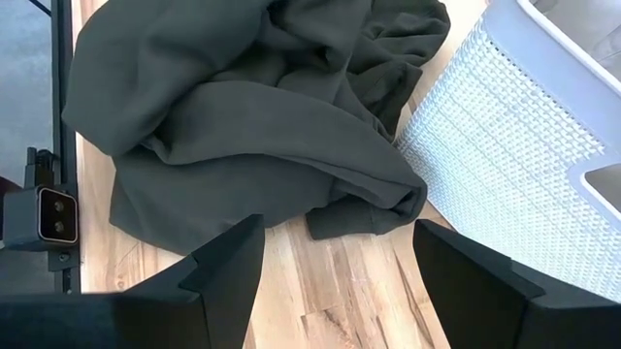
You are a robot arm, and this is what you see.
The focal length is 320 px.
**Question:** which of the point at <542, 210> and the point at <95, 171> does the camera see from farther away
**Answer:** point at <95, 171>

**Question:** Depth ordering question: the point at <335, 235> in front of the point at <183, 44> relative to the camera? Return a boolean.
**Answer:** false

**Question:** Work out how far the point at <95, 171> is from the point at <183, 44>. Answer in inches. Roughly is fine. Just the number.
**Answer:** 7

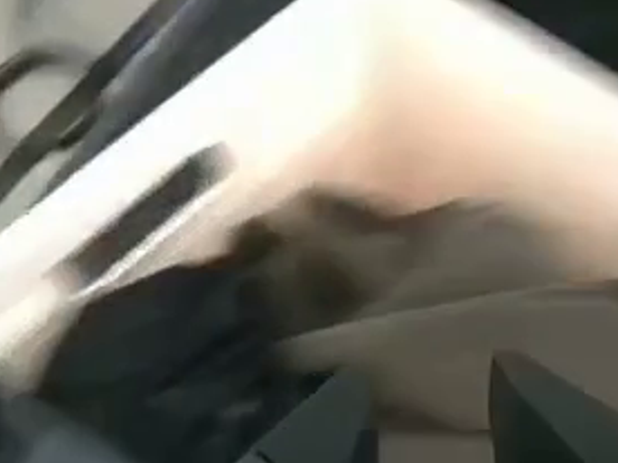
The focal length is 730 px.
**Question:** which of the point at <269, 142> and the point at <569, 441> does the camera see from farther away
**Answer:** point at <269, 142>

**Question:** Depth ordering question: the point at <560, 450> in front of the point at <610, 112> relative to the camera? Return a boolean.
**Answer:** true

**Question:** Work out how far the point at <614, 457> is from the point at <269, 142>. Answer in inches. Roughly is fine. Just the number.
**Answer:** 10

